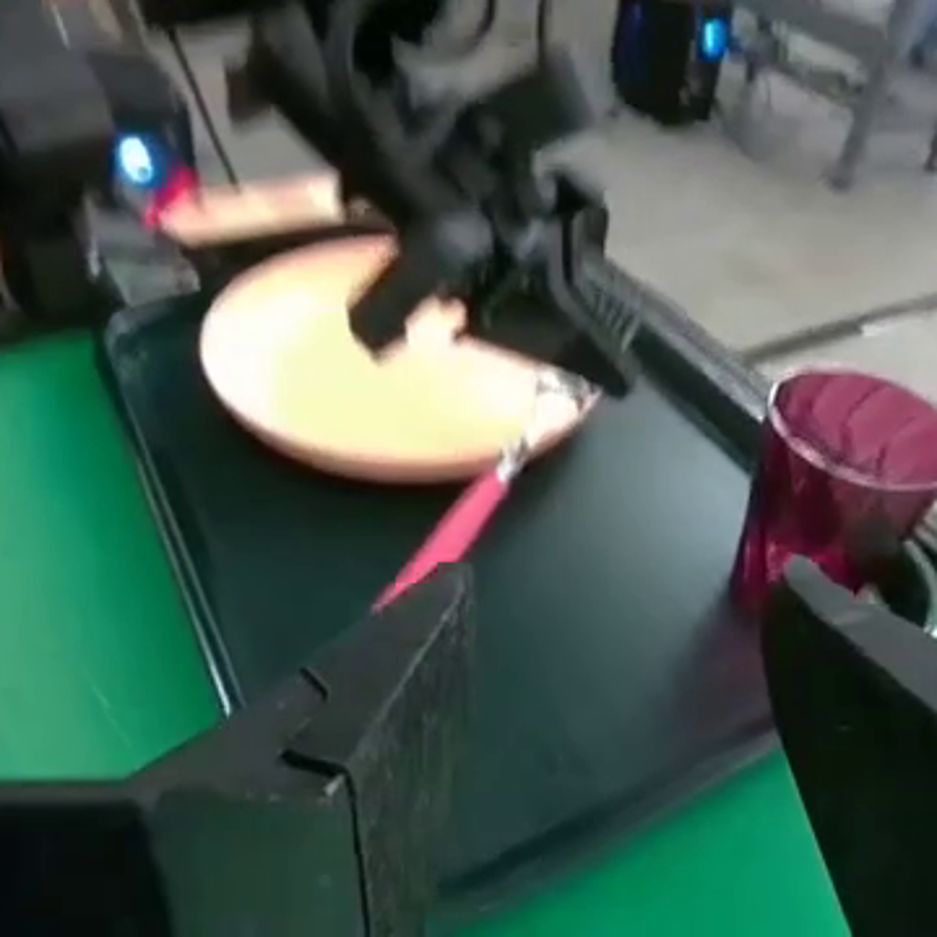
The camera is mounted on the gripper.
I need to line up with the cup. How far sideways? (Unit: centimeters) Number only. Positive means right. 10.9
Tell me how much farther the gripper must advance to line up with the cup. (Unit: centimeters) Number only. 25.1
